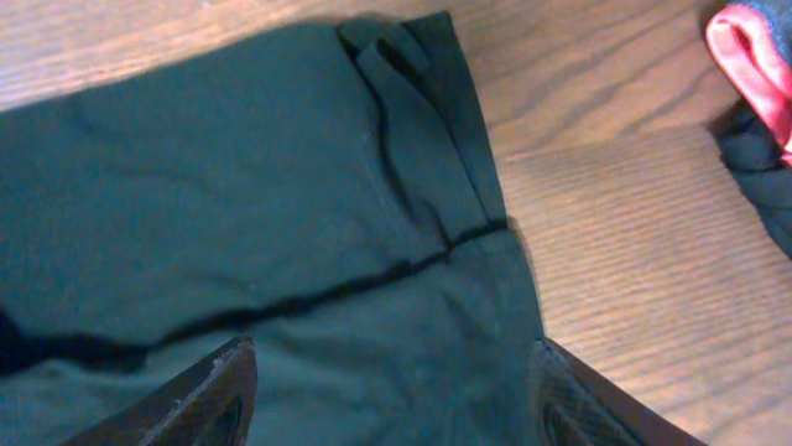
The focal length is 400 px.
[INFO] L/R of the dark fabric located at (x=749, y=148) w.r.t. gripper: right
[INFO] the dark fabric located at (x=749, y=148) offset from the jaw tips along pointing direction (millimeters): 126
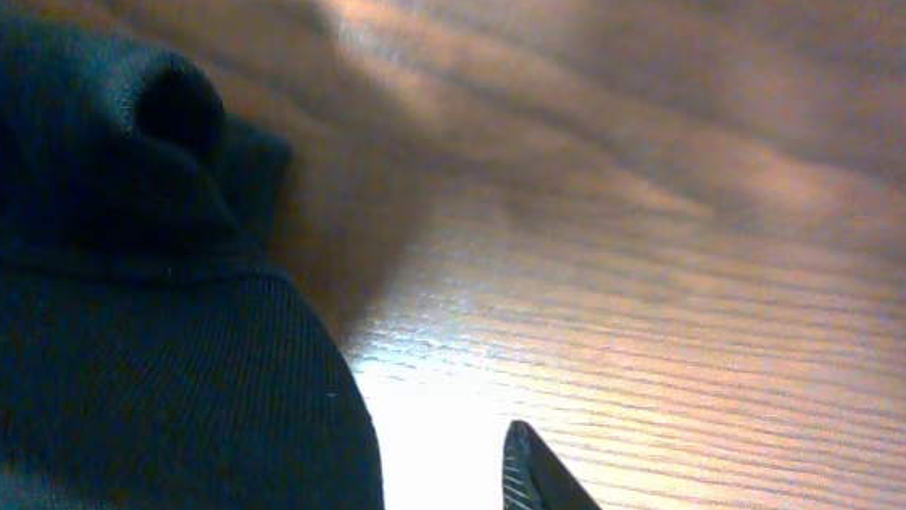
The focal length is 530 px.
[INFO] L/R of the black fabric located at (x=71, y=137) w.r.t. gripper: left
[INFO] the black fabric located at (x=71, y=137) offset from the jaw tips along pointing direction (millimeters): 37
